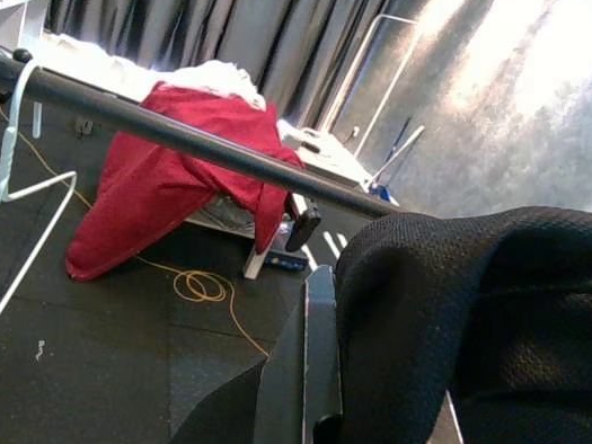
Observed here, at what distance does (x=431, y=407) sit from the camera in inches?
2.34

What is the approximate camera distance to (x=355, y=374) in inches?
2.61

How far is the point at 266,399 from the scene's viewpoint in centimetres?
7.2

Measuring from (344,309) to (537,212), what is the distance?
0.111 ft

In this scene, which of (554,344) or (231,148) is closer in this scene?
(554,344)

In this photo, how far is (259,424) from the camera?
0.232ft

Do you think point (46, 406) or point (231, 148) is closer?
point (231, 148)

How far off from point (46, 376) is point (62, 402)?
0.08m

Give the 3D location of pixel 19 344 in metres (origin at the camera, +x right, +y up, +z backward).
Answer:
(-0.636, -0.281, -1.062)

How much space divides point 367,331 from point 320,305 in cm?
1.1

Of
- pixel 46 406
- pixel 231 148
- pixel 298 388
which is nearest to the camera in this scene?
pixel 298 388

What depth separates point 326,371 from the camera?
0.219 ft

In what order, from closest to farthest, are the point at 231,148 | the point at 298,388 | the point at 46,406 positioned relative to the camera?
the point at 298,388, the point at 231,148, the point at 46,406

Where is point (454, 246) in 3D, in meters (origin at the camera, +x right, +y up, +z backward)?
(0.022, -0.003, -0.064)

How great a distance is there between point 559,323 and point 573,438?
0.064ft

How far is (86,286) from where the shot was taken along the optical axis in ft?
4.30

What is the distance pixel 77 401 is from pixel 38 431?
95 millimetres

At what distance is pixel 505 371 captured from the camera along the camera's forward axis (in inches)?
3.05

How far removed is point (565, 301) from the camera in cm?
7.4

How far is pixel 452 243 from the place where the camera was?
0.06 m

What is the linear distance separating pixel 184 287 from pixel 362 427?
4.972ft

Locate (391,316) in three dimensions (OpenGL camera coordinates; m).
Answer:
(0.014, -0.013, -0.065)

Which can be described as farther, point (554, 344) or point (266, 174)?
point (266, 174)
